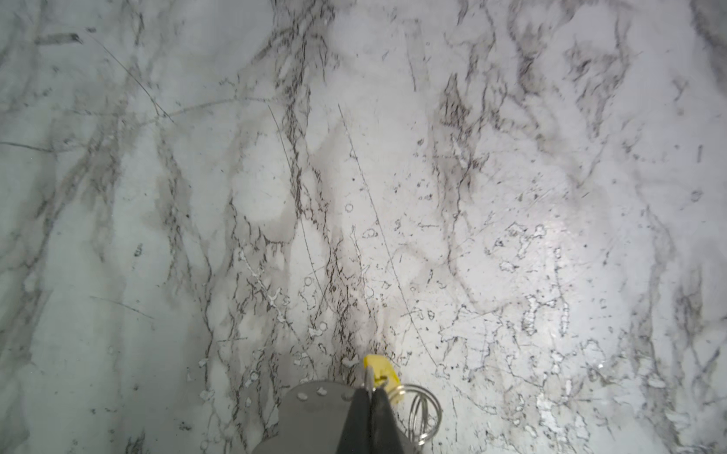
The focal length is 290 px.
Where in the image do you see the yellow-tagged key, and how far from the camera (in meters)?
[382, 372], 0.174 meters

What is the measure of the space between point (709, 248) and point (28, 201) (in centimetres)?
47.1

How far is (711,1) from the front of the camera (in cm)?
20.7

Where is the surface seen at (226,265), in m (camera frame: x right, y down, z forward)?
(-0.093, 0.025, 0.202)

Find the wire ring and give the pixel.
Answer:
[423, 416]

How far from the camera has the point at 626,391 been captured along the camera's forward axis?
0.520 ft

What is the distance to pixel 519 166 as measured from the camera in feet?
0.639

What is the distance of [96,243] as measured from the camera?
8.54 inches

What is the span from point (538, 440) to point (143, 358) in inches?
9.77

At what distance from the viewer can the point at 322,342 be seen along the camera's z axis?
18.3 centimetres

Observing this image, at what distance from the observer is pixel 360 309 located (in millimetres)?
185

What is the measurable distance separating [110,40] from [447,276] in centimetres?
33.0

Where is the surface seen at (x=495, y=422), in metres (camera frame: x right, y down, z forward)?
(0.076, 0.105, 0.162)

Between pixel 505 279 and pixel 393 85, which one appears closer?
pixel 505 279

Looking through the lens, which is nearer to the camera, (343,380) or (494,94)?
(343,380)

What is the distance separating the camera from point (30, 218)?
0.228m

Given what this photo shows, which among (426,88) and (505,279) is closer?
(505,279)

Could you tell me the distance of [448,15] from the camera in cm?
22.8

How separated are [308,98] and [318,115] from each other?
1.7cm
